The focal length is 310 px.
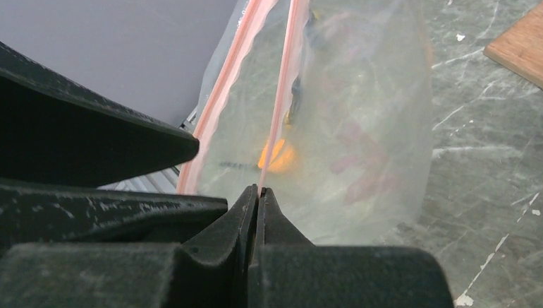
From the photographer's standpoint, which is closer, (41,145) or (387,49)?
(41,145)

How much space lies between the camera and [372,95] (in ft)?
1.562

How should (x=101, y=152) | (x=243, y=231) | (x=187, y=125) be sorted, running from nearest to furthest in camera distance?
(x=243, y=231) → (x=101, y=152) → (x=187, y=125)

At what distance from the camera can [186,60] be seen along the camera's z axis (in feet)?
1.979

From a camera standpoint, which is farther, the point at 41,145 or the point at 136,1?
the point at 136,1

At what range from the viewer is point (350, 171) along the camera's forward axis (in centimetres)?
45.3

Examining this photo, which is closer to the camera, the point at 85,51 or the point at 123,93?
the point at 85,51

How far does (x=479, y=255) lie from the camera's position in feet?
1.136

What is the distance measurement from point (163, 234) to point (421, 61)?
47.6cm

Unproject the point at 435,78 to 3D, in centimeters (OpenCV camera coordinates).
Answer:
(23.6, -10.8, 44.0)

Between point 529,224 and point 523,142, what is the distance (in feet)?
0.323

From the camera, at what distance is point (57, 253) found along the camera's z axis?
3.3cm

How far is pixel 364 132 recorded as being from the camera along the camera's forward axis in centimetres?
46.2

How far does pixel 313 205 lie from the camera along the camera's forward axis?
45.9 cm

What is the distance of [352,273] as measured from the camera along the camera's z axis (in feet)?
0.105

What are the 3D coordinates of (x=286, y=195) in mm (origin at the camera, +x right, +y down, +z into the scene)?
(24, 65, 479)

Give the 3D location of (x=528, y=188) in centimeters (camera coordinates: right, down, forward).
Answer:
(29.6, 4.0, 34.9)

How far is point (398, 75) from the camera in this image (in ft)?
1.544

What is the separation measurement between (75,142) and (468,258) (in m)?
0.403

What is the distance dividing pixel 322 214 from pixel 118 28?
0.435 metres

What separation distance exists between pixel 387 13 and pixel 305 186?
0.322 m

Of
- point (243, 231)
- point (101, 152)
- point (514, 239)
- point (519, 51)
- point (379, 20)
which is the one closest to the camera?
point (243, 231)

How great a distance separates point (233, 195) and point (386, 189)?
244mm
